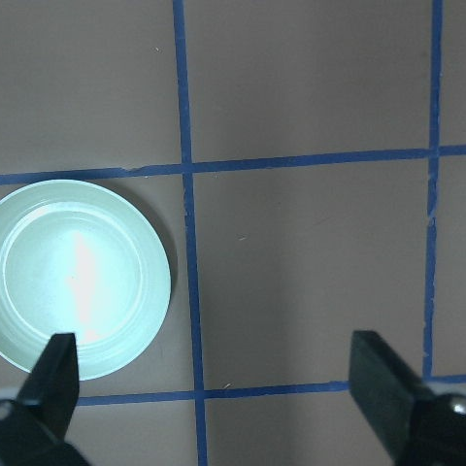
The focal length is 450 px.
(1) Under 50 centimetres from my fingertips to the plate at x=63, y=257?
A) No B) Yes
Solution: B
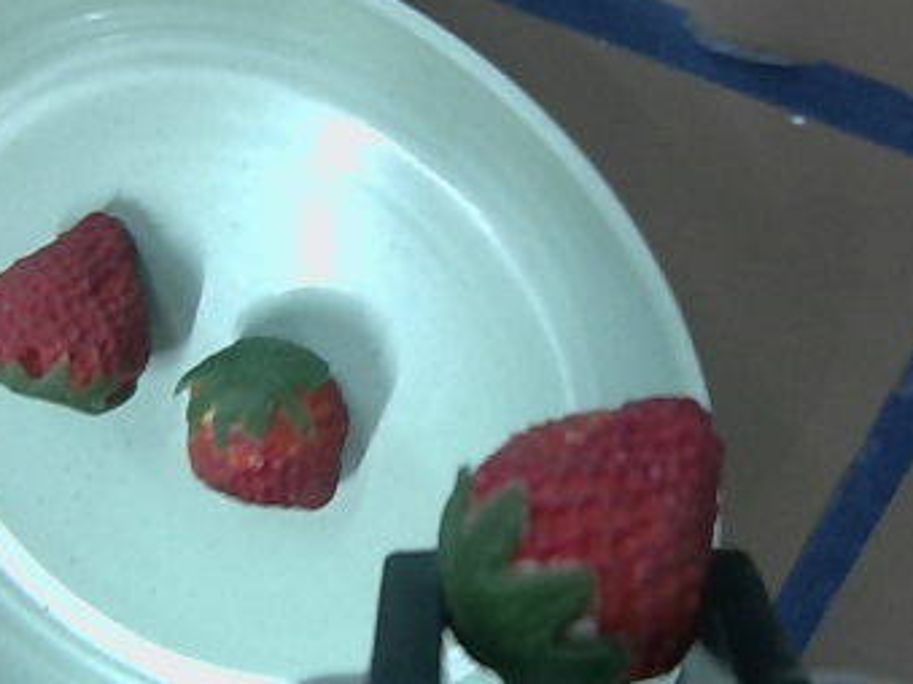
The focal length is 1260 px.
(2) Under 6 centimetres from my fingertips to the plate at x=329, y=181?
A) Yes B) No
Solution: B
